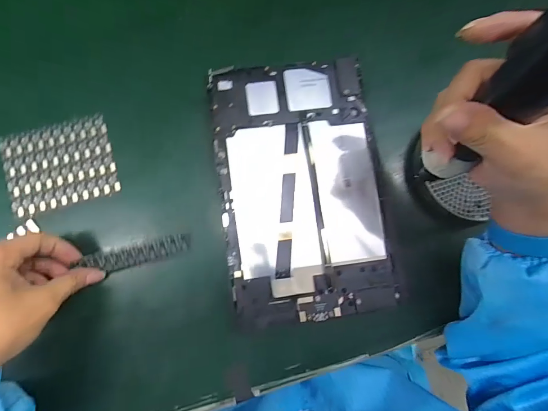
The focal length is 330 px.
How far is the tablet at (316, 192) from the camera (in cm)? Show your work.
Opposite edges: (286, 65), (323, 321)
Actual size ≈ 23.9 cm
Apparent size = √((323 − 286)² + (321 − 65)²) = 259 px
Depth = focal length × actual size / apparent size = 330 × 23.9 / 259 = 30.5 cm
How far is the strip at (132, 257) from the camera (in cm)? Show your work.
Opposite edges: (74, 266), (190, 241)
Actual size ≈ 11.0 cm
Apparent size = √((190 − 74)² + (266 − 241)²) = 119 px
Depth = focal length × actual size / apparent size = 330 × 11.0 / 119 = 30.5 cm
